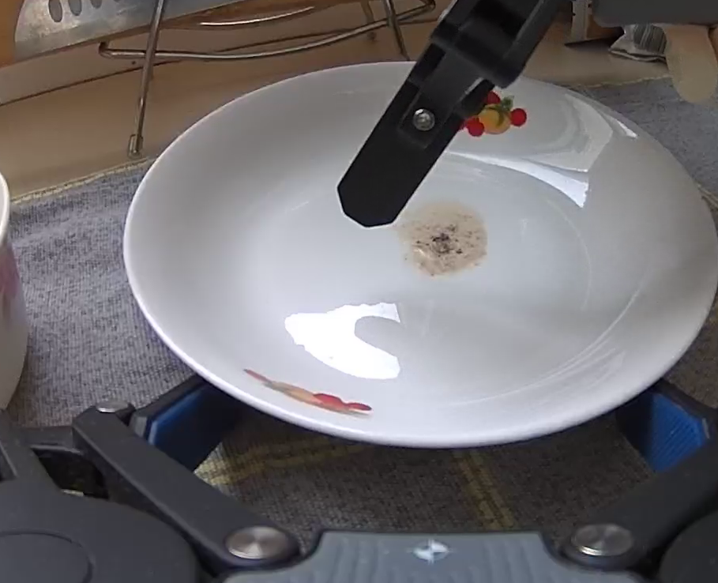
Can you see the white plate? Return JSON.
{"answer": true}
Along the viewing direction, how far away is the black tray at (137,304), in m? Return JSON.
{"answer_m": null}
